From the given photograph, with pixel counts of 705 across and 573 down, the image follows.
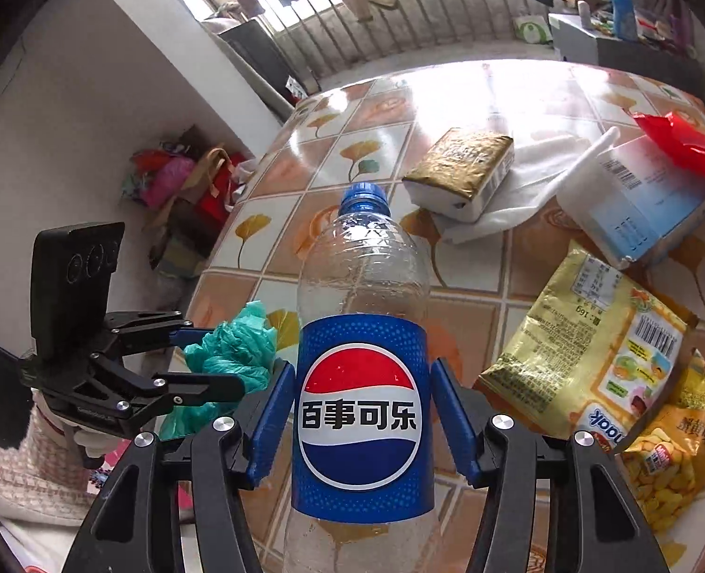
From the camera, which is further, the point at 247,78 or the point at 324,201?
the point at 247,78

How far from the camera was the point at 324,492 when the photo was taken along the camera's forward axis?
8.5 centimetres

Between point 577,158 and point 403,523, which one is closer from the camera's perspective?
point 403,523

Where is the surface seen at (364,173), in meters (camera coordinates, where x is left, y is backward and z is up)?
(-0.011, -0.268, 0.110)

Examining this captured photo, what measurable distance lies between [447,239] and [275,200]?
8.14 inches

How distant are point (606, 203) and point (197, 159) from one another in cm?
141.1

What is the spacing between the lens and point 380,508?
79mm

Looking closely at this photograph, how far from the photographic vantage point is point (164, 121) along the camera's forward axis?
37.16 inches

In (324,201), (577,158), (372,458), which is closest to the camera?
(372,458)

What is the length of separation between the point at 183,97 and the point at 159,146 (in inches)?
11.31

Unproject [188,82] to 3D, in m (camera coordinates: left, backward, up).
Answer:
(0.665, -0.802, 0.823)

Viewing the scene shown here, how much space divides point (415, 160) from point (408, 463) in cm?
24.4

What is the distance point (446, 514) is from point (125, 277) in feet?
5.07

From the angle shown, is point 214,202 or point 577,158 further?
point 214,202

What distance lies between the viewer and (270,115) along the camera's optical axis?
124.8 cm

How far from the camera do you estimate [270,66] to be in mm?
1244

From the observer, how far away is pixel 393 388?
0.327ft

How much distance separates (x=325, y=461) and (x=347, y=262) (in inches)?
3.21

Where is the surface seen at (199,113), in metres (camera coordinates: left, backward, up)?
(0.657, -0.948, 0.738)

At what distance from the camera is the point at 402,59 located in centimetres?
153.2

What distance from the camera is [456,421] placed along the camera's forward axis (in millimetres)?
86

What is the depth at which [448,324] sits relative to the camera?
6.53 inches

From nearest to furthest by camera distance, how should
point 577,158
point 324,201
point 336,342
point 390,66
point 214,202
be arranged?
point 336,342
point 577,158
point 324,201
point 214,202
point 390,66
